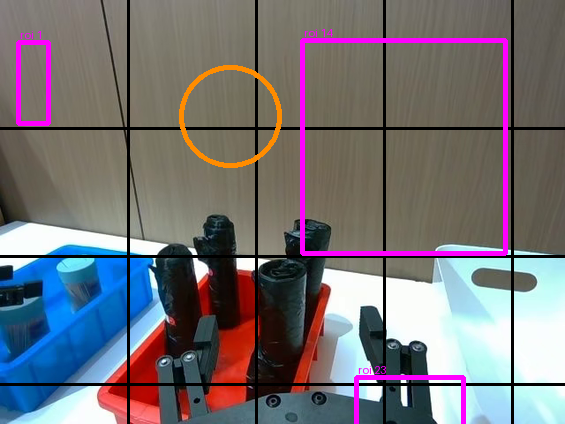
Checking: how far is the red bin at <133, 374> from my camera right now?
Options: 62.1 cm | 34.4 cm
34.4 cm
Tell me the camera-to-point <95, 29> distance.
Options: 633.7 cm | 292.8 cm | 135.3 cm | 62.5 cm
62.5 cm
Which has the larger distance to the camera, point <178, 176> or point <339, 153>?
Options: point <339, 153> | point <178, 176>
point <178, 176>
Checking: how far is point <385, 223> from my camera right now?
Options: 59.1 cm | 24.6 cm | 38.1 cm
59.1 cm
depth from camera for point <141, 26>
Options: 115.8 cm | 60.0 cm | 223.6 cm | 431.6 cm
60.0 cm
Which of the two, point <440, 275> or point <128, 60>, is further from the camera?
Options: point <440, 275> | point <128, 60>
point <128, 60>
